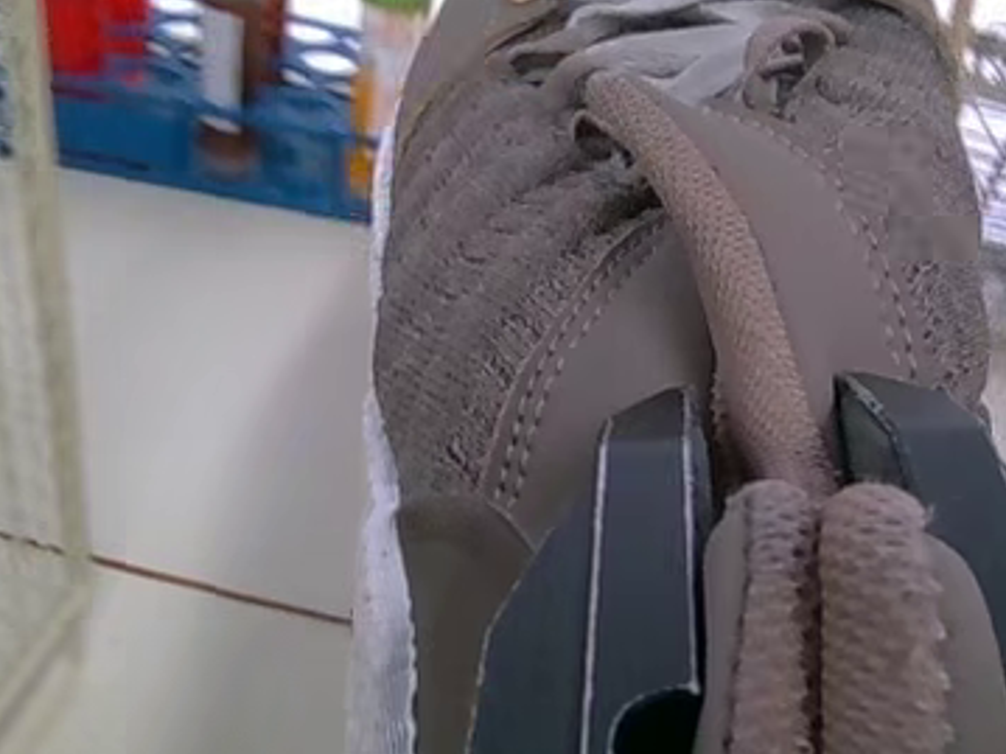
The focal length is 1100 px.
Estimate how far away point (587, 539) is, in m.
0.07
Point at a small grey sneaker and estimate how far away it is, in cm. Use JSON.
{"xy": [673, 169], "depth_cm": 11.0}
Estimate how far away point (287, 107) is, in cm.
51.0
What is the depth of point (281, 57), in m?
0.51
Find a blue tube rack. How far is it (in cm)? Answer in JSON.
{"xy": [124, 121], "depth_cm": 49.8}
